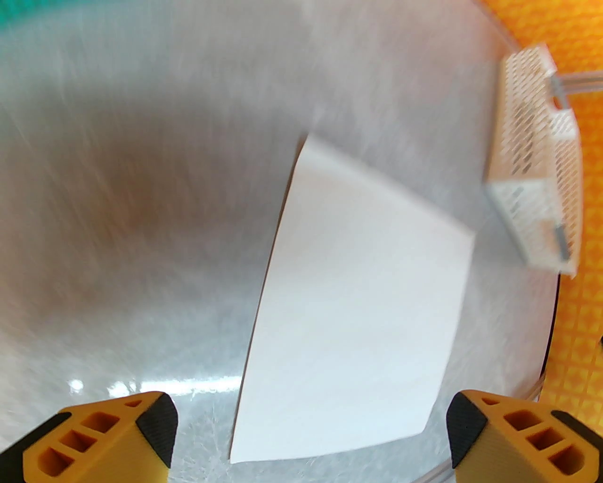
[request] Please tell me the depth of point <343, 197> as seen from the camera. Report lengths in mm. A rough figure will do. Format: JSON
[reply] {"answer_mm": 193}
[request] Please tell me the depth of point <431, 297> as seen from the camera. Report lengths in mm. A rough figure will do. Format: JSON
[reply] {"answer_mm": 245}
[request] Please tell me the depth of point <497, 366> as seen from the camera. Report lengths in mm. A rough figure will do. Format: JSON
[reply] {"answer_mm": 343}
